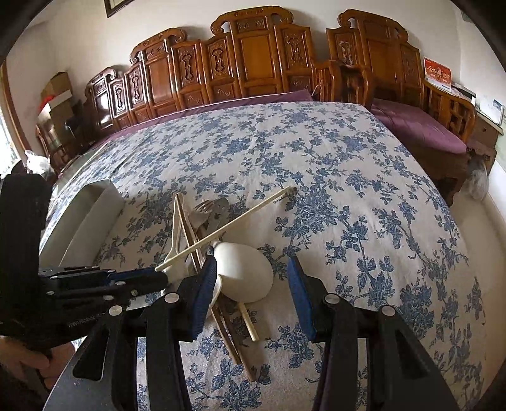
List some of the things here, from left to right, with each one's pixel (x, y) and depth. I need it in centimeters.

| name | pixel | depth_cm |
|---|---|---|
| white ladle | [247, 275] | 16.2 |
| carved wooden sofa | [254, 51] | 88.1 |

